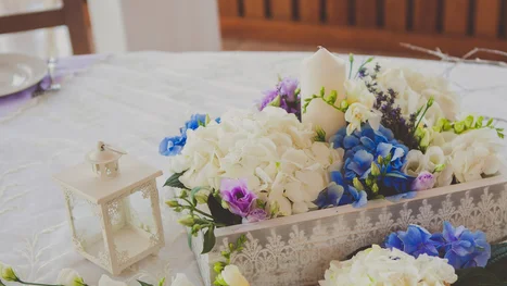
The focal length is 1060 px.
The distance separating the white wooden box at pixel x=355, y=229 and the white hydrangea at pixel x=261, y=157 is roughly thirteen centimetres.
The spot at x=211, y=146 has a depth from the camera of one hundred thirteen centimetres.
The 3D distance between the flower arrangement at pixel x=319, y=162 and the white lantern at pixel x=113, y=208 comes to twenty-three centimetres.
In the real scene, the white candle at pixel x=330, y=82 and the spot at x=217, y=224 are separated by twenty-one centimetres, point to point.
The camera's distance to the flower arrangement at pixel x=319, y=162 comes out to one hundred fourteen centimetres.
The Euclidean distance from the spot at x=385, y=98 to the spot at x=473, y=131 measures eleven centimetres.
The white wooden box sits one hundred fourteen centimetres from the camera.
